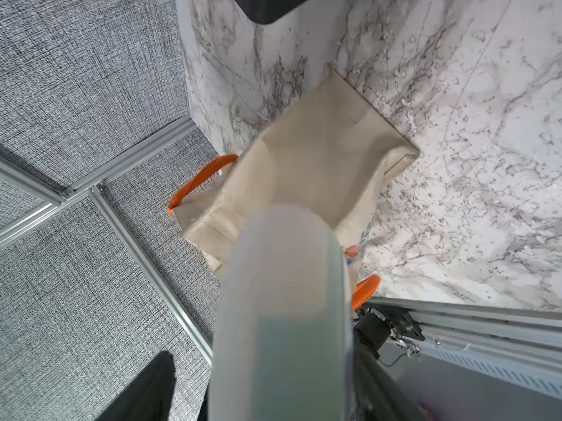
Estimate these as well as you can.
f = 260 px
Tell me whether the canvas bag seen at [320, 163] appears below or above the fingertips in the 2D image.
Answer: Above
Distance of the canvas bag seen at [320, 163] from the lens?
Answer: Approx. 0.296 meters
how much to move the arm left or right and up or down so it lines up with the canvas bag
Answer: 0.063 meters to the right, then 0.013 meters up
